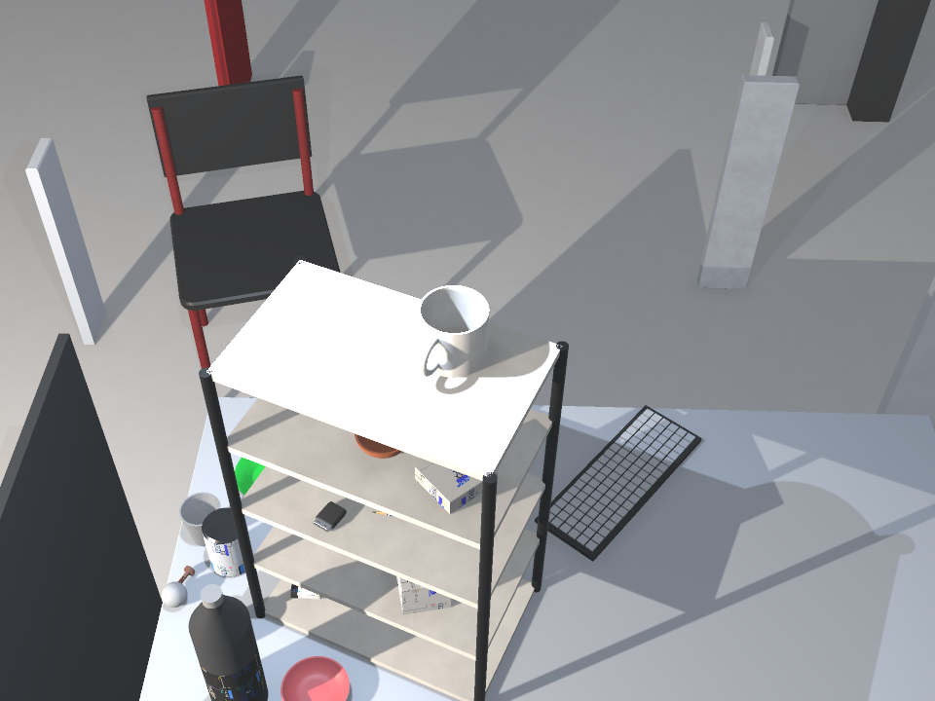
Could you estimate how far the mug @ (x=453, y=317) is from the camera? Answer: Estimated at 1.50 metres.
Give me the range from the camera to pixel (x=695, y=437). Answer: The depth is 2.16 metres.
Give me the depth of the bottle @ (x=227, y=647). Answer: It's about 1.60 metres away.
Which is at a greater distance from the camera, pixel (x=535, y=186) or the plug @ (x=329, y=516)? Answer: My answer is pixel (x=535, y=186).
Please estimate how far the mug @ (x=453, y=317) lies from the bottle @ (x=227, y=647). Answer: Around 0.58 metres.
